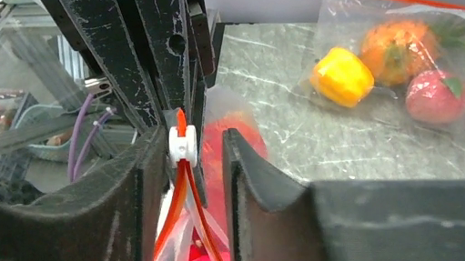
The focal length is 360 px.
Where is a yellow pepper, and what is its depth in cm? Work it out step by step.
Position in the image: (339, 77)
Edges: (322, 59), (362, 98)
Size in the image = √((362 - 322)² + (98 - 59)²) = 56 px
Real size ≈ 7.9 cm
Distance = focal length × real size / size in the image = 360 × 7.9 / 56 = 50.8 cm
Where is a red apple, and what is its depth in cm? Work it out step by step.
Position in the image: (439, 96)
Edges: (433, 124), (444, 71)
Size in the image = √((444 - 433)² + (124 - 71)²) = 54 px
Real size ≈ 7.2 cm
Distance = focal length × real size / size in the image = 360 × 7.2 / 54 = 48.0 cm
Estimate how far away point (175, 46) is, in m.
0.159
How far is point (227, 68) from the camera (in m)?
0.639
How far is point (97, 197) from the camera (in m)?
0.073
